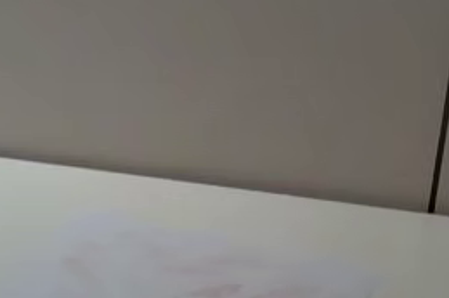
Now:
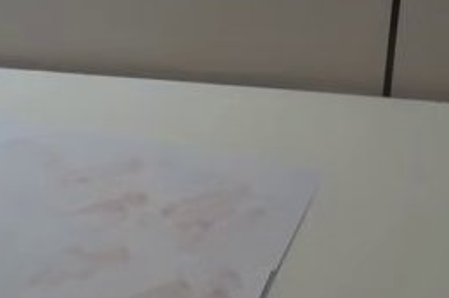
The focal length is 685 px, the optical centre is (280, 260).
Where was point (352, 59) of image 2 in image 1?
[402, 178]
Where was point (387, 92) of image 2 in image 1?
[432, 209]
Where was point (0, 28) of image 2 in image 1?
[117, 142]
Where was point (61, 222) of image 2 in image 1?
out of view
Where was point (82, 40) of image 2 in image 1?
[182, 155]
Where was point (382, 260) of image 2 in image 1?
out of view
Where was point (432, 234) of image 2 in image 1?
out of view
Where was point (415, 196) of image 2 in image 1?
out of view
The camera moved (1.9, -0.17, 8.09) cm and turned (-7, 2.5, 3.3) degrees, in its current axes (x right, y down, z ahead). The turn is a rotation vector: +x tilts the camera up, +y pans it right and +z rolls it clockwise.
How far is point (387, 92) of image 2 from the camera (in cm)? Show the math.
Same point in image 1: (432, 209)
Lens distortion: small
Without the rotation = (432, 209) rotated by (7, -2.5, -3.3) degrees = (398, 117)
Shift in y = 117 - 92 = 25 px
Pixels from centre = 117 - 260 = -143 px
Depth = (focal length × move down - pixels from centre × move ahead) / shift = (685 × (-0.17) - (-143) × 8.09) / 25 = (-116.45 - (-1156.87)) / 25 = 1040.42 / 25 = 41.6 cm
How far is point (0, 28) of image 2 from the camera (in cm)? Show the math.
Same point in image 1: (117, 142)
Lens distortion: small
Without the rotation = (117, 142) rotated by (7, -2.5, -3.3) degrees = (71, 63)
Shift in x = 71 - 0 = 71 px
Pixels from centre = 71 - 280 = -209 px
Depth = (focal length × move right - pixels from centre × move ahead) / shift = (685 × 1.9 - (-209) × 8.09) / 71 = (1301.5 - (-1690.81)) / 71 = 2992.31 / 71 = 42.1 cm
